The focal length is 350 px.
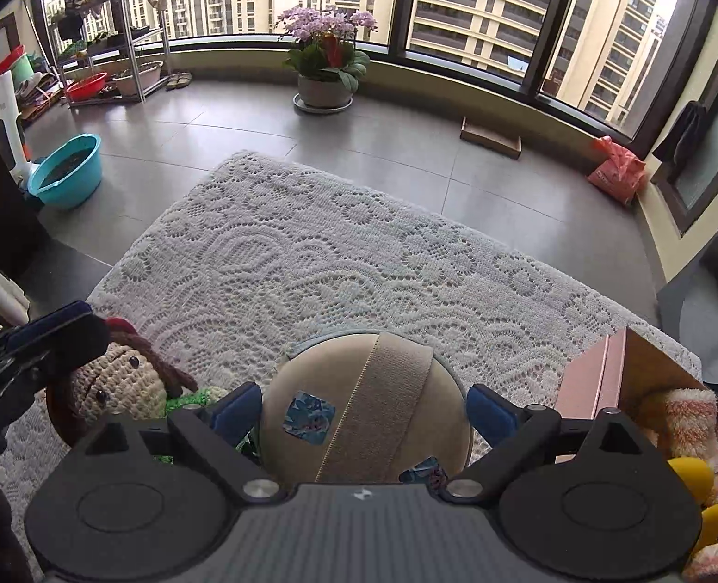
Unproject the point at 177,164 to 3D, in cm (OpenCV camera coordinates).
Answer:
(-71.3, -50.5, 116.5)

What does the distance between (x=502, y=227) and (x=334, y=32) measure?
105.1 centimetres

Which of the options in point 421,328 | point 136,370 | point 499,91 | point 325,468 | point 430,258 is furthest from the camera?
point 499,91

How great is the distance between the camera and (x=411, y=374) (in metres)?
0.123

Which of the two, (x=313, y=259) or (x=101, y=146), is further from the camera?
(x=101, y=146)

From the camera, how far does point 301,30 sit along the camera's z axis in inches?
43.81

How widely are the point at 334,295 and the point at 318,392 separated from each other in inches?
4.51

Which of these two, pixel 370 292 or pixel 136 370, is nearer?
pixel 136 370

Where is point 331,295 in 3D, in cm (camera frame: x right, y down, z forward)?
(-1.8, 0.2, 22.9)

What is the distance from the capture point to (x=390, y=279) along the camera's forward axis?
241mm

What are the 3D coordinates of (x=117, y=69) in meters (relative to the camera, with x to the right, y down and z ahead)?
(-1.664, -1.560, 1.574)

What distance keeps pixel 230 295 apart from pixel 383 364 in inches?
5.55

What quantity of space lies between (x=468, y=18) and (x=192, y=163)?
139.8 cm

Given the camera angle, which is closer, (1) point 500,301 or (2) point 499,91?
(1) point 500,301

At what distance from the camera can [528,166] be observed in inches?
52.86

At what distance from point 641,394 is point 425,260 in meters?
0.188

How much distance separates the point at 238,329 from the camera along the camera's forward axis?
0.210 metres

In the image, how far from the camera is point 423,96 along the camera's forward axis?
1.494 m

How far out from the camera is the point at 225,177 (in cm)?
28.9

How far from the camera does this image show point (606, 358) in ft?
0.509

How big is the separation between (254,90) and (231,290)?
5.752 feet

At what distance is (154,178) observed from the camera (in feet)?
3.656

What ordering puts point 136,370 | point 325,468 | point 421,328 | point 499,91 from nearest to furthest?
point 325,468
point 136,370
point 421,328
point 499,91
